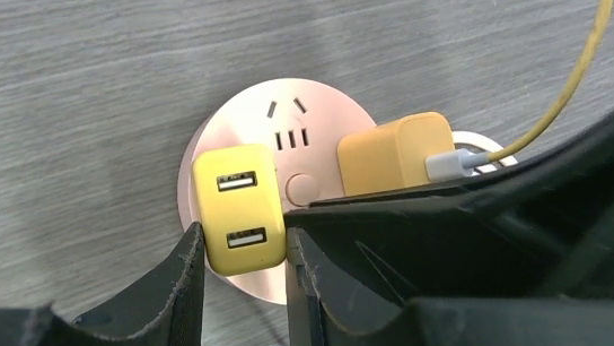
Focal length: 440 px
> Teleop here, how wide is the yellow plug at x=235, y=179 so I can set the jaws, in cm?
about 2.5 centimeters
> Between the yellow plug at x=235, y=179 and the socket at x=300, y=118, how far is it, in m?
about 0.068 meters
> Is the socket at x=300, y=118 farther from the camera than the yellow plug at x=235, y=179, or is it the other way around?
the socket
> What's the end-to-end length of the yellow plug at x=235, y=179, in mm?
about 38 millimeters
